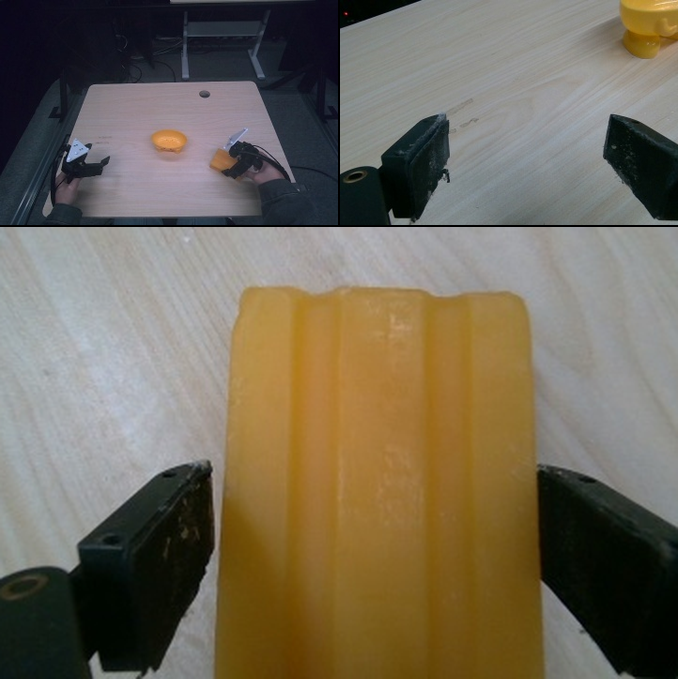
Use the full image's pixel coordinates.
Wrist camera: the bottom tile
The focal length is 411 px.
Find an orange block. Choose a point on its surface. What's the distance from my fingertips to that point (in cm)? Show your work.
Where the fingertips would meet: pixel (361, 476), depth: about 11.2 cm
Orange block: pixel (381, 489), depth: about 7.7 cm
Forward = object depth - fingertip depth = 7.7 - 11.2 = -3.5 cm
Right of the fingertips: about 0.1 cm
Down from the fingertips: about 0.0 cm
Straight-line distance = sqrt(forward^2 + right^2 + down^2) = sqrt((-3.5)^2 + 0.1^2 + 0.0^2) = 3.5 cm
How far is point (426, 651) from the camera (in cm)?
7.3
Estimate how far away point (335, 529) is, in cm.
7.6
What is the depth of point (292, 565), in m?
0.076
